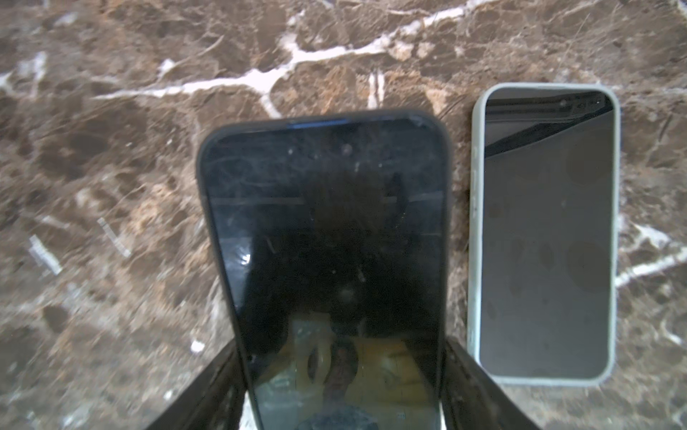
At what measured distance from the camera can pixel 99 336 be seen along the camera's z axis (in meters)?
0.141

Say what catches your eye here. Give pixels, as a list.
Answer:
- black-cased phone (323, 223)

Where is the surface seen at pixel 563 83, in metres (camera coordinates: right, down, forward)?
(0.117, -0.065, 0.128)

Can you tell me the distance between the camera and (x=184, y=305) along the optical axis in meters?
0.140

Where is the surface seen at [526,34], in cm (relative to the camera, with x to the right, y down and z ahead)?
(10.7, -9.8, 14.1)

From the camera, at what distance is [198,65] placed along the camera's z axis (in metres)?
0.142

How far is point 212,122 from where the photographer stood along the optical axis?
142 millimetres

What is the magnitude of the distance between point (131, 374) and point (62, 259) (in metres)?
0.075

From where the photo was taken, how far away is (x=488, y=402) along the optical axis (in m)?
0.063

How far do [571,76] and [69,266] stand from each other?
314mm

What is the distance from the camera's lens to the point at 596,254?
12.9 cm

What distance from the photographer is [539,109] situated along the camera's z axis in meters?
0.129

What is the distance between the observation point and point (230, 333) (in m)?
0.139

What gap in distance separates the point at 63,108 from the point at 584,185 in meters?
0.300

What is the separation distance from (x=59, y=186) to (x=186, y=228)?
80mm
